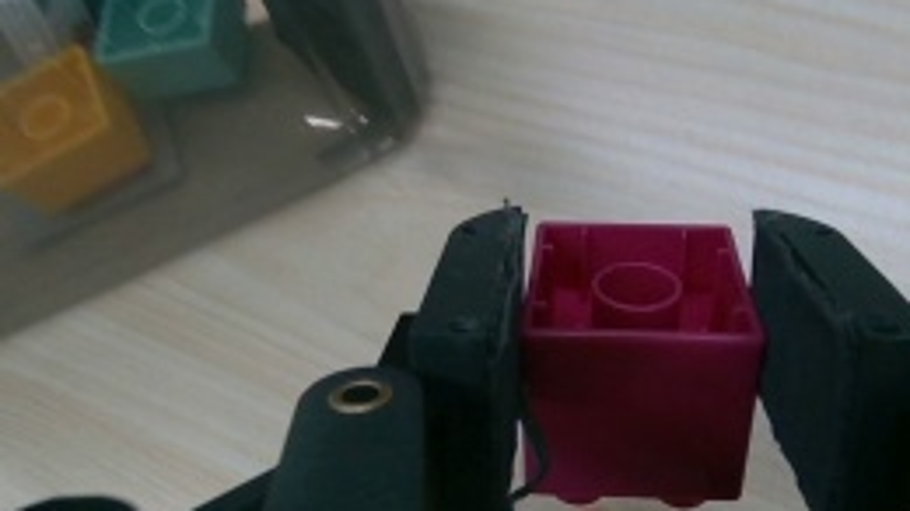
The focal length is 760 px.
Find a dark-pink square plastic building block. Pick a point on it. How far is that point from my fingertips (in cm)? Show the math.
Where the fingertips would meet: pixel (632, 264), depth: about 11.2 cm
Dark-pink square plastic building block: pixel (638, 358), depth: about 9.2 cm
Forward = object depth - fingertip depth = 9.2 - 11.2 = -2.0 cm
Right of the fingertips: about -0.1 cm
Down from the fingertips: about 1.0 cm
Straight-line distance = sqrt(forward^2 + right^2 + down^2) = sqrt((-2.0)^2 + (-0.1)^2 + 1.0^2) = 2.2 cm
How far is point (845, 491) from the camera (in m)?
0.08
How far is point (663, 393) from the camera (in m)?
0.09
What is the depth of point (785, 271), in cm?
8.9
